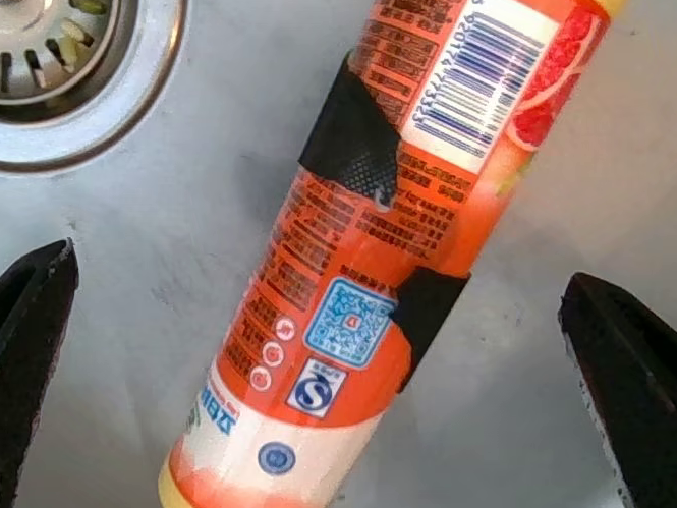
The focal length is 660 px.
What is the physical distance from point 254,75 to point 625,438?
148 mm

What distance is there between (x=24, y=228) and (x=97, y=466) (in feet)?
0.305

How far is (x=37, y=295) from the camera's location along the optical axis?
101mm

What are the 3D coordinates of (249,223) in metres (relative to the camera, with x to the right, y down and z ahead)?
(-0.030, -0.010, 0.216)

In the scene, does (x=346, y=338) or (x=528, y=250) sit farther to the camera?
(x=528, y=250)

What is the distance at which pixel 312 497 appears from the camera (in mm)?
182

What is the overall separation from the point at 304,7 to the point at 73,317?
12.8cm

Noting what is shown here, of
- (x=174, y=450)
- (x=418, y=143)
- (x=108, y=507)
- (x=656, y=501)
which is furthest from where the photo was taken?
(x=108, y=507)

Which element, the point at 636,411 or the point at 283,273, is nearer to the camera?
the point at 636,411

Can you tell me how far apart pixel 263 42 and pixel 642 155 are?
0.383 feet

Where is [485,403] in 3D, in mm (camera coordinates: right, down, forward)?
(48, 51, 227)

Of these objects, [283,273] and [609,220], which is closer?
[283,273]

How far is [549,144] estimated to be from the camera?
0.683 ft

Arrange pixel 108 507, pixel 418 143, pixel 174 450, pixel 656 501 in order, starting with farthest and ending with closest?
1. pixel 108 507
2. pixel 174 450
3. pixel 418 143
4. pixel 656 501

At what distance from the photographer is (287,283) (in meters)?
0.170

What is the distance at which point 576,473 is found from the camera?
0.750 feet

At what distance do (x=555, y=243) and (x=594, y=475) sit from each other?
81 mm

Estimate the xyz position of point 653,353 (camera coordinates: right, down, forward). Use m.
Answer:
(0.046, 0.015, 0.103)

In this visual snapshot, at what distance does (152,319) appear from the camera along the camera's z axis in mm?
224

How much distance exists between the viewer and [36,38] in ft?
0.675

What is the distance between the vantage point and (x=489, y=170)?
0.520 feet

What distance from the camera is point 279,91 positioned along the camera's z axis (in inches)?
8.09

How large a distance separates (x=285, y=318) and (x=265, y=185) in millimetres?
58
